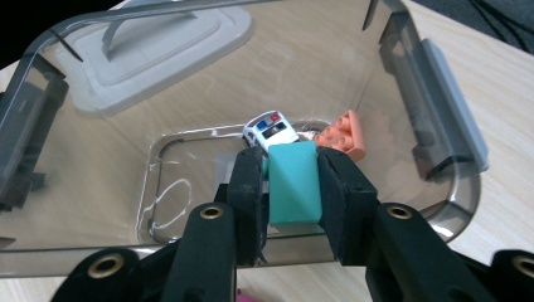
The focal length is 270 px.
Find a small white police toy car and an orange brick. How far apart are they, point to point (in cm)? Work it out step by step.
Small white police toy car: at (271, 128), depth ≈ 22.9 cm
Orange brick: at (343, 135), depth ≈ 20.8 cm
Offset across the image ≈ 5.5 cm
Depth offset = 22.9 − 20.8 = 2.1 cm
Total distance = √(offset across the image² + depth offset²) = √(5.5² + 2.1²) = 5.9 cm
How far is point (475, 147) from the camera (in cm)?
13.4
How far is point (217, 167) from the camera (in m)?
0.264
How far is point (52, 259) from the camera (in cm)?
11.2
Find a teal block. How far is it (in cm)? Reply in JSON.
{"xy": [292, 189], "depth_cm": 9.4}
